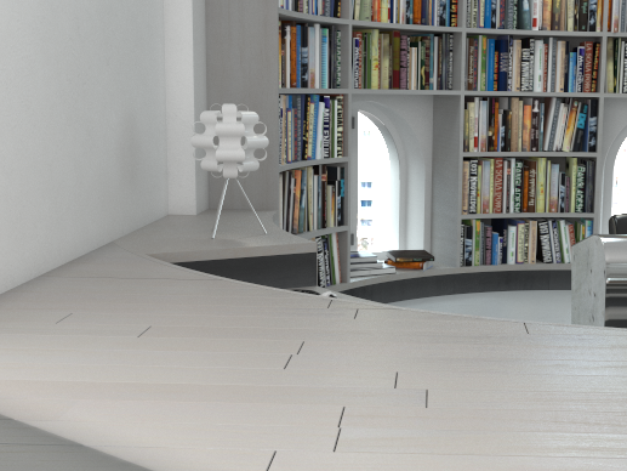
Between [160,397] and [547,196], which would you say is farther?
[547,196]

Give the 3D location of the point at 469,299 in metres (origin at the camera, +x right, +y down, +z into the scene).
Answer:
(0.98, 0.40, 6.65)

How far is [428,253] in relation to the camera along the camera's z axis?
22.3 feet

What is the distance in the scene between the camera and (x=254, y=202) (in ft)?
17.5

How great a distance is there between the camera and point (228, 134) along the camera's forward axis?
4.24 metres

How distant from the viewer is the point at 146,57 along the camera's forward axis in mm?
4685

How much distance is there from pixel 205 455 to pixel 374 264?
15.7 feet

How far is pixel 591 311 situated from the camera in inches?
190

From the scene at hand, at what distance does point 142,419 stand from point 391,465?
0.51 metres

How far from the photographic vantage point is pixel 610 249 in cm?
461

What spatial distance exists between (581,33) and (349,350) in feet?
15.7

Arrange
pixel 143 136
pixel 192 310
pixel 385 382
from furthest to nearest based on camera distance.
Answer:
1. pixel 143 136
2. pixel 192 310
3. pixel 385 382

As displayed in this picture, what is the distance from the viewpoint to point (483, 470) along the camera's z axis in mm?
1690

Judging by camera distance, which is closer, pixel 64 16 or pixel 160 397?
pixel 160 397

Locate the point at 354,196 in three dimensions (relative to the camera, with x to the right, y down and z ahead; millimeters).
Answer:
(432, -407, 11179)

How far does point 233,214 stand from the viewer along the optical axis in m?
5.13

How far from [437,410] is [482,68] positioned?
499cm

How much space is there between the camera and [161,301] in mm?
3055

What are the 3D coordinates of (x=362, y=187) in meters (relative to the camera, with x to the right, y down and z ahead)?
(1.26, -1.23, 27.71)

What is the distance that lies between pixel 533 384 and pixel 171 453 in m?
0.80

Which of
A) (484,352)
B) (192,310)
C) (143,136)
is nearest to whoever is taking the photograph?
(484,352)

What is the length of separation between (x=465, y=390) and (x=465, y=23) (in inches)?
187

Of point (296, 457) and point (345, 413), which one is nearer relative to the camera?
point (296, 457)
